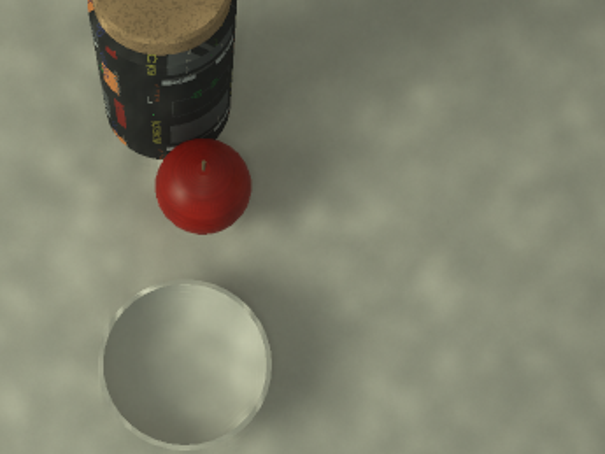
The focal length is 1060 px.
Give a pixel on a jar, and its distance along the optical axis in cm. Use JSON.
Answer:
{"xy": [163, 35], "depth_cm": 55.7}

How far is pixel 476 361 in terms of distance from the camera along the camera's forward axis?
2.199 feet

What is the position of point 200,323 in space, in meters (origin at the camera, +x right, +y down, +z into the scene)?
(-0.063, 0.060, 0.656)

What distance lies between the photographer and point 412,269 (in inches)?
27.05

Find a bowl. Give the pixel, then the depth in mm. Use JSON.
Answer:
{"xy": [185, 365], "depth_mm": 648}

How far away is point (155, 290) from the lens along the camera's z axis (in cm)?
64.0

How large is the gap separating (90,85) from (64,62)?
2.6 centimetres

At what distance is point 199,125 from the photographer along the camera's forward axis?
2.154 ft

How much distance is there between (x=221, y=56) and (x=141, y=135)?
0.300 feet

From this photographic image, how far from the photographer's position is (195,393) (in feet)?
2.108

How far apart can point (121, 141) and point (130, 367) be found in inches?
5.94

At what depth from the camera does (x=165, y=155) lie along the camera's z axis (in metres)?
0.684

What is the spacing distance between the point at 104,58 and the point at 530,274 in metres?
0.298

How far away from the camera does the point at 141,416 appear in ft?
2.055

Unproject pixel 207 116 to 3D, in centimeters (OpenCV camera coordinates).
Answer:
(-5.8, -6.8, 65.4)

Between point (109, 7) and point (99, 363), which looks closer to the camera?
point (109, 7)

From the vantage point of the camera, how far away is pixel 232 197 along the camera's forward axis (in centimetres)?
64.2

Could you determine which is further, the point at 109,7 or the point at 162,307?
the point at 162,307
